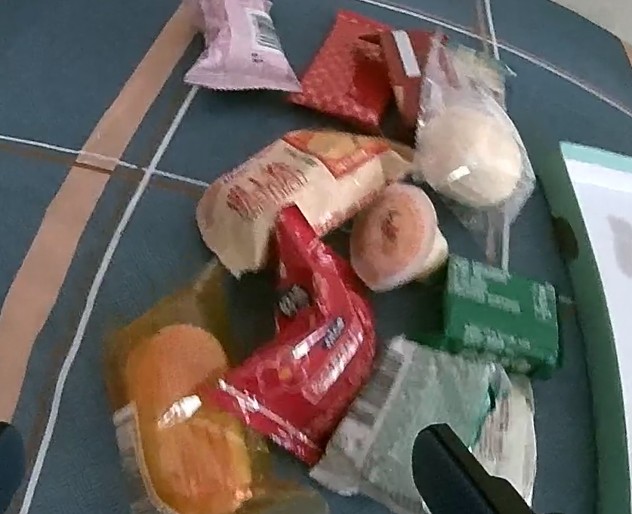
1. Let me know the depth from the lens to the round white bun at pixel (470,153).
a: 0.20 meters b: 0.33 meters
a: 0.20 meters
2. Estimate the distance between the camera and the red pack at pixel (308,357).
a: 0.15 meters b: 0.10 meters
a: 0.15 meters
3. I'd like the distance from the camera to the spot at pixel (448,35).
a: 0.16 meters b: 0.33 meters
b: 0.33 meters
